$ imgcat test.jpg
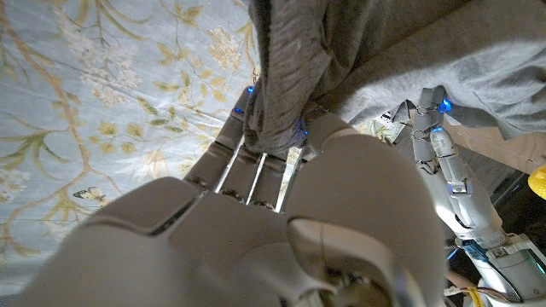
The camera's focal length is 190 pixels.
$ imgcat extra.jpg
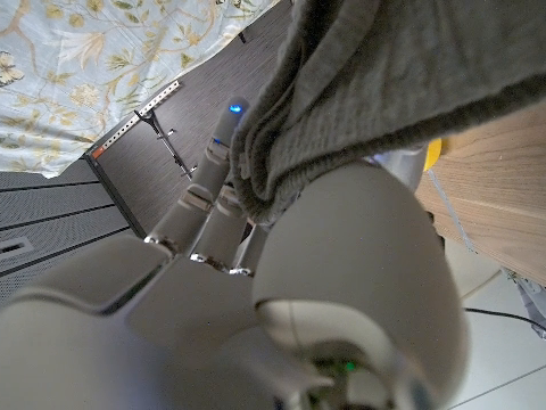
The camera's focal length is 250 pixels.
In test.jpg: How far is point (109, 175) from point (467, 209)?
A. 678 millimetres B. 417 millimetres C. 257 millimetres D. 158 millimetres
A
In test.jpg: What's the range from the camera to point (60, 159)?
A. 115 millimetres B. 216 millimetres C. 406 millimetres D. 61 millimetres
C
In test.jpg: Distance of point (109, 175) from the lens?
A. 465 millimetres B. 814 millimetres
A
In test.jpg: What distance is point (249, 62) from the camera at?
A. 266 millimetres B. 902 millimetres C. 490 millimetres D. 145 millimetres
C
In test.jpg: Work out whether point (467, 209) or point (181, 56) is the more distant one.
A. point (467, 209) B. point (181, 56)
B
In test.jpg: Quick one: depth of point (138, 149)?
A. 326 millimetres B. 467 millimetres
B
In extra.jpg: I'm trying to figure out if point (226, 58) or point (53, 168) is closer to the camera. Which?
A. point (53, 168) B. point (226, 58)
A
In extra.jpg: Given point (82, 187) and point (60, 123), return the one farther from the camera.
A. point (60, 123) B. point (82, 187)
B
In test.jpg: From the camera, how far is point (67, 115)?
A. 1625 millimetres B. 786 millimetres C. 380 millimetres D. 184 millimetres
C
